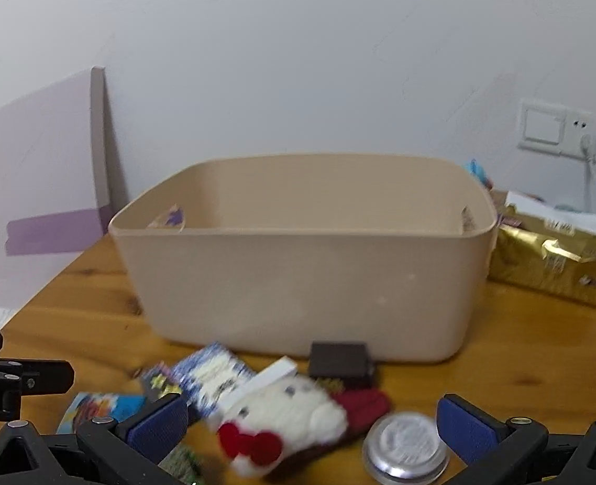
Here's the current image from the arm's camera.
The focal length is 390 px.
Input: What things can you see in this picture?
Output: Beige bin, plush toy, round silver tin, small dark box, colourful packets, gold package, wall switch and socket, wooden table
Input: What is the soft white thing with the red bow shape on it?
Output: A plush toy
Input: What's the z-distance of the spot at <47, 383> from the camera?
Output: The depth is 16.8cm.
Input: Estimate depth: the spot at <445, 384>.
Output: Close to 26.6cm.
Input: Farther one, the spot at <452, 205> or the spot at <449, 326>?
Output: The spot at <452, 205> is the more distant one.
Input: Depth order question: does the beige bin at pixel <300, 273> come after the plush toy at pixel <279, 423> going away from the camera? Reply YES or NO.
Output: YES.
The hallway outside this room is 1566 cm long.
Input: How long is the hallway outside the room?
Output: 1566 cm
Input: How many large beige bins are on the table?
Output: One
